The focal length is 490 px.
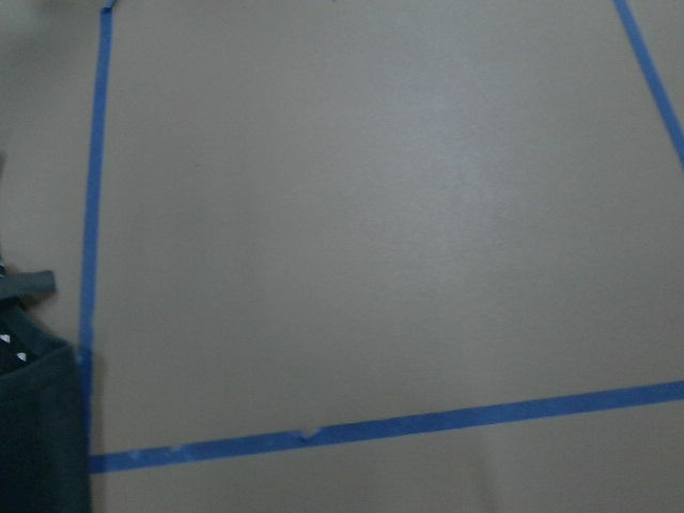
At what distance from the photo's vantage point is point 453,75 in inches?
14.06

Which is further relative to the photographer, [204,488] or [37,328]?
[37,328]

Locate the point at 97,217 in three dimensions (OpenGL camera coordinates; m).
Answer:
(-0.166, 0.025, -0.335)

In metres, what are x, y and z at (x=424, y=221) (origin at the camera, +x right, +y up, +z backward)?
(0.052, 0.021, -0.318)

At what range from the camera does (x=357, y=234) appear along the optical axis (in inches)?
12.52

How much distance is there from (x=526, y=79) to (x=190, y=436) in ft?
1.05

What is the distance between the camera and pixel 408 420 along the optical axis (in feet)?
0.91

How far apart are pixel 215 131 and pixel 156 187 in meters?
0.06

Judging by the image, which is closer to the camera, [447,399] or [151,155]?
[447,399]

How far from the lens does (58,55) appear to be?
39.1 cm

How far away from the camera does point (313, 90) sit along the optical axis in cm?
36.2

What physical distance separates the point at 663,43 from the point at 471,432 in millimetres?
308

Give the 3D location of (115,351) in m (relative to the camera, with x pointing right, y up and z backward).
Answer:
(-0.137, -0.058, -0.298)

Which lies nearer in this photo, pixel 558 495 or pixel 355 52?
pixel 558 495

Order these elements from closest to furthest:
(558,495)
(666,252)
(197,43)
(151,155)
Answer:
(558,495)
(666,252)
(151,155)
(197,43)

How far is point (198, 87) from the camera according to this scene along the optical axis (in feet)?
1.21

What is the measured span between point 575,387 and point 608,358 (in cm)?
2.6

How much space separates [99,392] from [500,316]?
24.0cm

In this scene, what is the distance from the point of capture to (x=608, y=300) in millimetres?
291

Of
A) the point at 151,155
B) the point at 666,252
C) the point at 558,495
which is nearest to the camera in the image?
the point at 558,495

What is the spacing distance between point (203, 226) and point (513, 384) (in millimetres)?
215

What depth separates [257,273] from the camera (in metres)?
0.31

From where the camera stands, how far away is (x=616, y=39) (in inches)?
14.08
